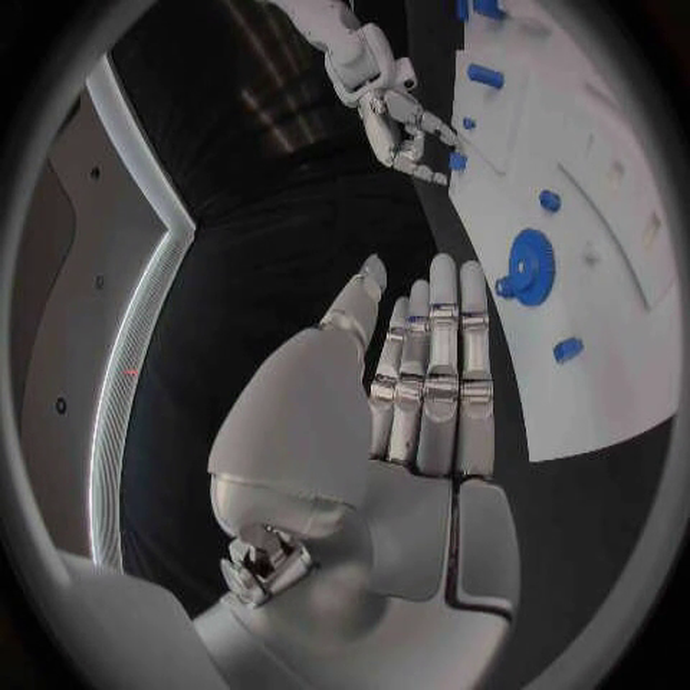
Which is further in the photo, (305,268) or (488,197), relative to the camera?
(305,268)

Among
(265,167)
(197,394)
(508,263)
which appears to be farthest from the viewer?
(265,167)

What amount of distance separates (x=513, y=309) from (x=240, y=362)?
867 mm

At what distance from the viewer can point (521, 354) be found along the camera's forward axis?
171mm

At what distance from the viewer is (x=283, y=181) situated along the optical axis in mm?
1095

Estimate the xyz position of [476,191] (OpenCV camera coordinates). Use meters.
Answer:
(0.186, -0.181, 0.217)

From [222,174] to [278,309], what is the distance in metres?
1.002

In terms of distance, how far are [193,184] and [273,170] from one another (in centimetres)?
64.1

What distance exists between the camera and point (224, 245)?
1.050 meters

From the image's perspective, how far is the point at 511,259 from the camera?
15.5cm

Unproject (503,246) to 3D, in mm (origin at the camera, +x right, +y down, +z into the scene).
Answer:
(187, -97, 183)

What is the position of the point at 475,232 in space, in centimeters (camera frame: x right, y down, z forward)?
(19.1, -14.0, 24.3)

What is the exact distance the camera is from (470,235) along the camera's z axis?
0.844ft

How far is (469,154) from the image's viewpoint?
0.208m

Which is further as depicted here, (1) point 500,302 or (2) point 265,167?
(2) point 265,167

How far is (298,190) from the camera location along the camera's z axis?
44.11 inches

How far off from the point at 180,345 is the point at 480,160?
4.225ft

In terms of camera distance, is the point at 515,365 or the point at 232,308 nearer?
the point at 515,365

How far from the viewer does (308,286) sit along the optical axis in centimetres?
82.9

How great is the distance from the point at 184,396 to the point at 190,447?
20.8cm

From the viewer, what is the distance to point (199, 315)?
879 millimetres

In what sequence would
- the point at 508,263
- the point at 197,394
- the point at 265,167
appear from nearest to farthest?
the point at 508,263 < the point at 197,394 < the point at 265,167

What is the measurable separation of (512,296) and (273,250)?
103.0 centimetres
